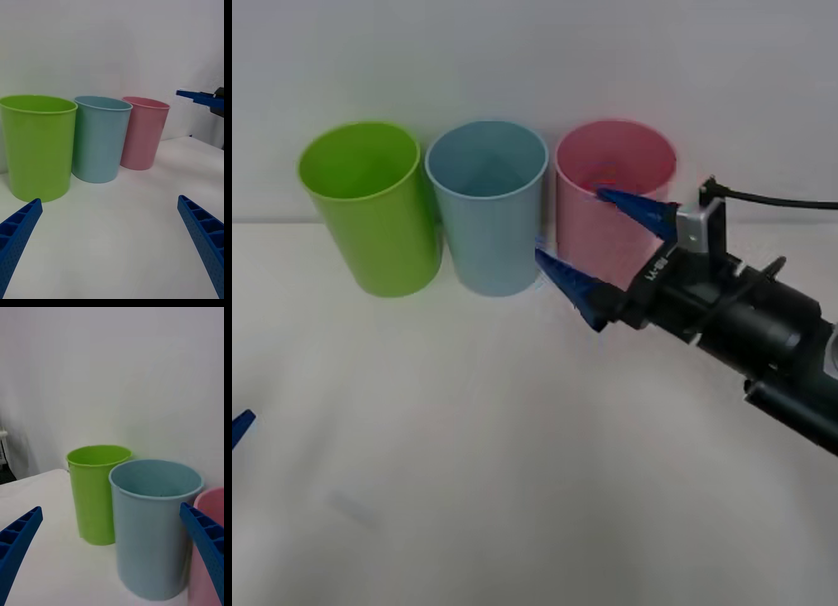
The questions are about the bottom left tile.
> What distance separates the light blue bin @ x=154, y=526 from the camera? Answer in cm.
The light blue bin @ x=154, y=526 sits about 27.8 centimetres away.
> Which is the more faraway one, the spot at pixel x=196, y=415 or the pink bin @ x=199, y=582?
That's the spot at pixel x=196, y=415.
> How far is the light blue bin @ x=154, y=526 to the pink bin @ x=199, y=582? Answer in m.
~0.085 metres
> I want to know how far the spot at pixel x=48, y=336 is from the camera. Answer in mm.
It's 749 millimetres away.
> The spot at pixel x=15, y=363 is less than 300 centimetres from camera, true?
yep
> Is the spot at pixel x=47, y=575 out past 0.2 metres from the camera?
yep
